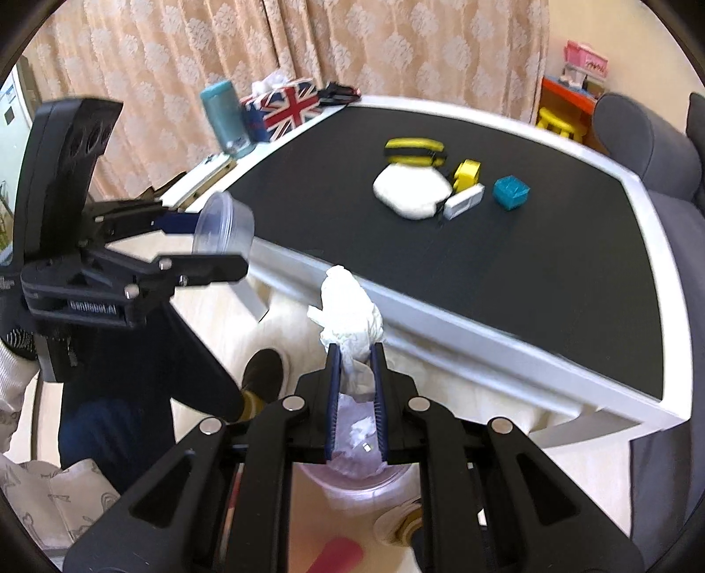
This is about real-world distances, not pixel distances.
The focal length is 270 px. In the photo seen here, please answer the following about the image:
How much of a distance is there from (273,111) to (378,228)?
36.4cm

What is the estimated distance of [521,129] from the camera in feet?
1.363

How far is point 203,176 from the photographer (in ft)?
1.263

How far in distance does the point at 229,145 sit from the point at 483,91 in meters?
1.257

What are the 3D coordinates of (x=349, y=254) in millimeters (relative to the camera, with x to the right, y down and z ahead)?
(-3, -30, 262)

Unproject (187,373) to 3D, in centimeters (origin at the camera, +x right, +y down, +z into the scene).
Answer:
(-24.7, 13.1, 33.4)

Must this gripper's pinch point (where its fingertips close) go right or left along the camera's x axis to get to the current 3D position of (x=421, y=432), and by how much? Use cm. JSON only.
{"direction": "right", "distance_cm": 1.9}

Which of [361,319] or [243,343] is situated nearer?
[361,319]

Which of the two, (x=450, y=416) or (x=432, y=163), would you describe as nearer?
(x=450, y=416)

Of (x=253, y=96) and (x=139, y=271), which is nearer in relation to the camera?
(x=139, y=271)

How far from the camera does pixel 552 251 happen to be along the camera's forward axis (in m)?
0.231

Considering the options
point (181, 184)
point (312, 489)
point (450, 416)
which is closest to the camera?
point (450, 416)

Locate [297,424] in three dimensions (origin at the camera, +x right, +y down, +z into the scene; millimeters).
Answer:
(-16, 42, 72)

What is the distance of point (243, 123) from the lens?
41.5cm

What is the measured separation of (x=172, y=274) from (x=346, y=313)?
88 millimetres

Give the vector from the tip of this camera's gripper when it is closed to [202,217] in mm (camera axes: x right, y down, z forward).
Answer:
(-108, -84, 37)

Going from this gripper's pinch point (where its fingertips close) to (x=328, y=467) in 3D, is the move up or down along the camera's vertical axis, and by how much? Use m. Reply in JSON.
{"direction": "down", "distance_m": 0.290}

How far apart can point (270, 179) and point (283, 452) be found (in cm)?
39.0

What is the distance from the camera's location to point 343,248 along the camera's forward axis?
26.7 cm

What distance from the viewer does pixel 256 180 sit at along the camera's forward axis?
1.248 ft

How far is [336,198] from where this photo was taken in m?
0.320

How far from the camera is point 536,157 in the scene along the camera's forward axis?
345 mm

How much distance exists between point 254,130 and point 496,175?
0.450 meters

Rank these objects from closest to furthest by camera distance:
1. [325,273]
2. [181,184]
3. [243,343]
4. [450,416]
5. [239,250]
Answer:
[450,416], [239,250], [325,273], [181,184], [243,343]

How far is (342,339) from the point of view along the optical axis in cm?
12.4

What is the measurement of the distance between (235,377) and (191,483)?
72.6 cm

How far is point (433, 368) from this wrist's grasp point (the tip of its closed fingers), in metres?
0.559
